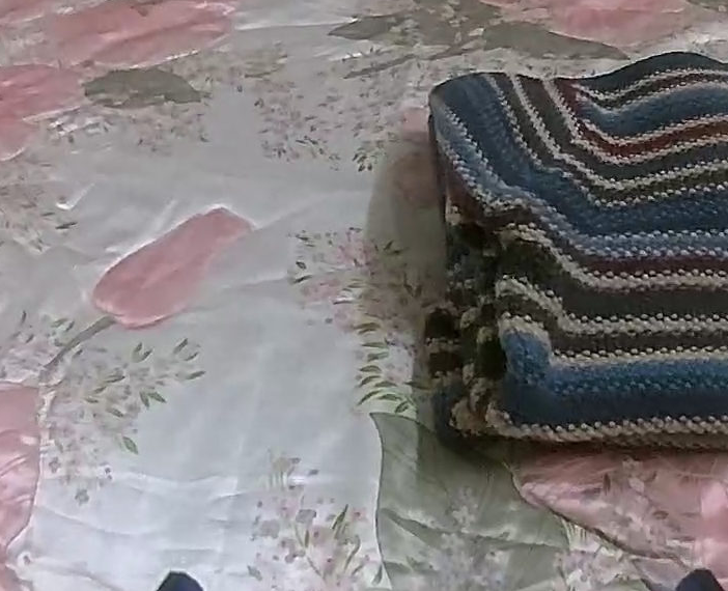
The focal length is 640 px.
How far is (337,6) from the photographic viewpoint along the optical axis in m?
0.585

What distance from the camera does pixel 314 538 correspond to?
255 mm

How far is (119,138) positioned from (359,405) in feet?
0.981

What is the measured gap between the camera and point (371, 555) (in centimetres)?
25.0

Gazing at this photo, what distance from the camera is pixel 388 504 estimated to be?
0.264 metres

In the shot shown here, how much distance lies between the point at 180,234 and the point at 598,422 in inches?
10.31

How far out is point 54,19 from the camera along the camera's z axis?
618 millimetres

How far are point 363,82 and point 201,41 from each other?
0.170 metres

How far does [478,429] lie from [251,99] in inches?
12.95

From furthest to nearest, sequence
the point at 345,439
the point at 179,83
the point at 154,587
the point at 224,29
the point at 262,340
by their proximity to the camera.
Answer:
the point at 224,29, the point at 179,83, the point at 262,340, the point at 345,439, the point at 154,587

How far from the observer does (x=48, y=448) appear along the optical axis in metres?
0.284

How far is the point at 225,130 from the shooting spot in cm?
45.2

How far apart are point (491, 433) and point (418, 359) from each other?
2.30 inches

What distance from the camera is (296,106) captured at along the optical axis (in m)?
0.470

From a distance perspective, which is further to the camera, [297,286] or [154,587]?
[297,286]

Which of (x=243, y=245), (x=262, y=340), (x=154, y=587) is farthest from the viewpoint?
(x=243, y=245)

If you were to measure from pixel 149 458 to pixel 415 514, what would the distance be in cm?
12.6

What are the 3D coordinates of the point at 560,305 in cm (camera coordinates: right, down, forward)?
(8.8, 0.3, 27.9)

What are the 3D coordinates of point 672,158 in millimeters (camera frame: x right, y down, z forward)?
(171, -85, 330)

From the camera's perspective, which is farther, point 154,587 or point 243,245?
point 243,245

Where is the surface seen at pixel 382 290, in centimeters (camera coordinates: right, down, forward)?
(1.0, -0.3, 34.3)

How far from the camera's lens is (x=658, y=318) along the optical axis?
27.8 cm

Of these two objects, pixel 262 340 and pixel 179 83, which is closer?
pixel 262 340
